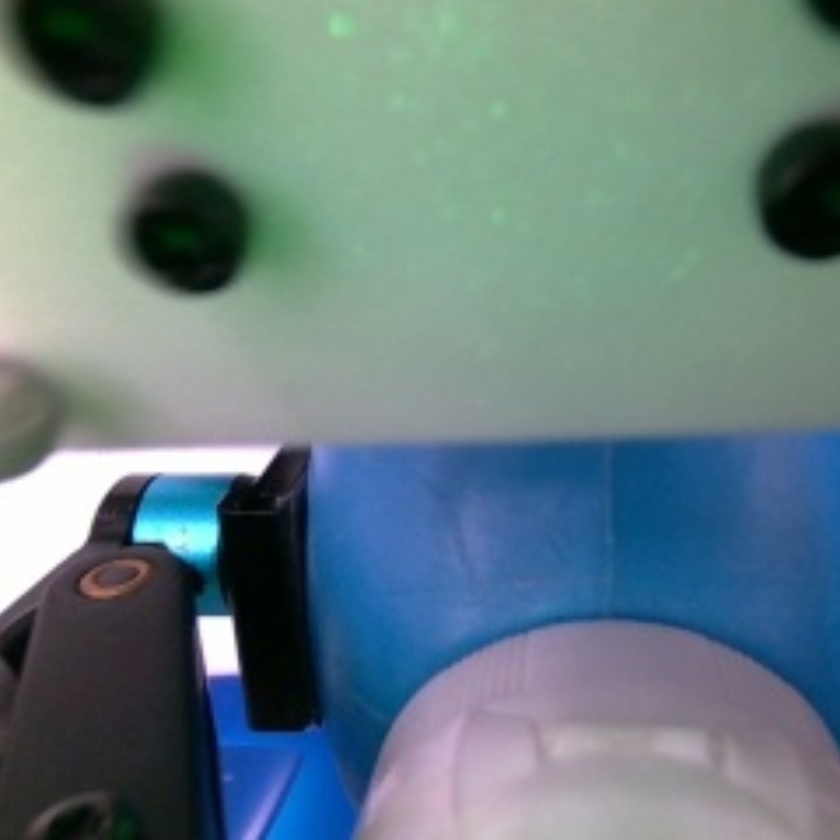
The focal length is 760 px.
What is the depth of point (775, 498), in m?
0.07
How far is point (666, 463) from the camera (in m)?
0.07
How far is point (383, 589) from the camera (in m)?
0.07
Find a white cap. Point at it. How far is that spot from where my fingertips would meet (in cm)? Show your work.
Where the fingertips would meet: at (565, 470), depth ≈ 11.4 cm
White cap: at (607, 726), depth ≈ 5.8 cm
Forward = object depth − fingertip depth = 5.8 − 11.4 = -5.6 cm
Right of the fingertips ≈ -0.1 cm
Down from the fingertips ≈ 1.6 cm
Straight-line distance = √(forward² + right² + down²) = √((-5.6)² + (-0.1)² + 1.6²) = 5.8 cm
